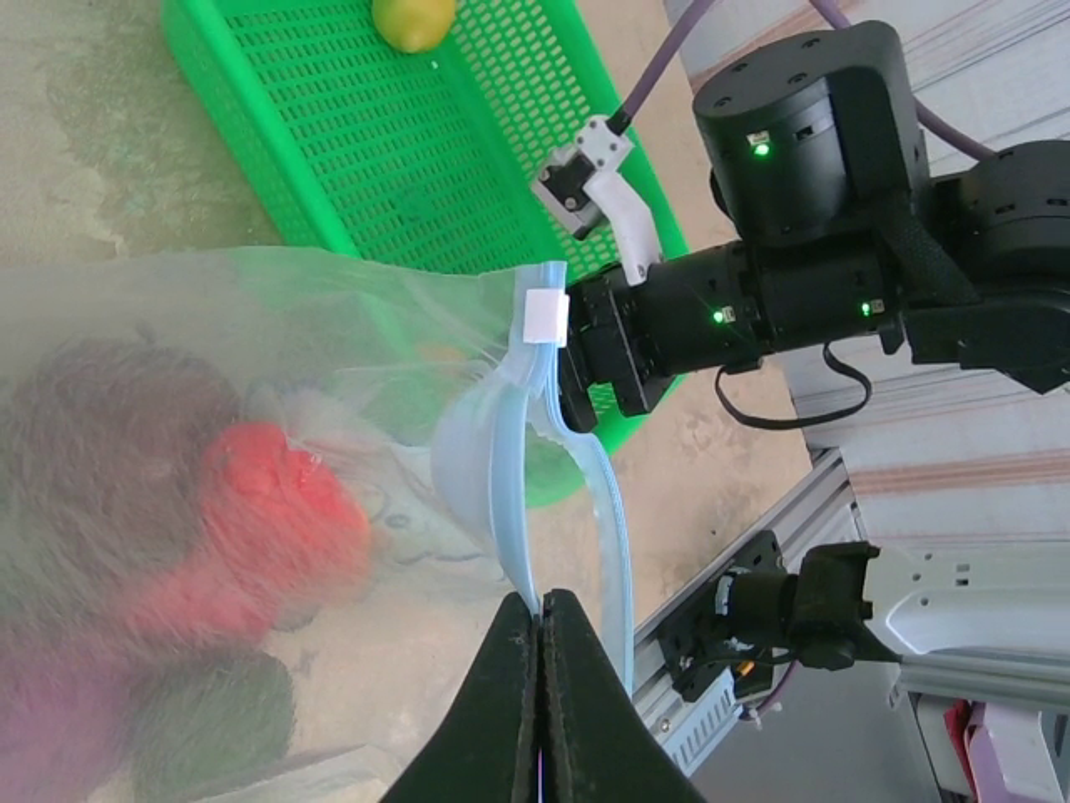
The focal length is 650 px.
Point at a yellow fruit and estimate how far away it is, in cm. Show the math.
Pixel: (418, 32)
Endpoints: (377, 26), (450, 26)
Size in pixels = 450 - 377 = 73 px
True size ~ 4.9 cm
Depth = focal length * true size / size in pixels = 650 * 4.9 / 73 = 43.6 cm
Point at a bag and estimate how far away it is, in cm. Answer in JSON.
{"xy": [169, 472], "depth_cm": 29.5}
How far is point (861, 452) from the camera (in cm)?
78.4
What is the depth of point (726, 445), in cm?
64.1
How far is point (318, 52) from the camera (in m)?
0.411
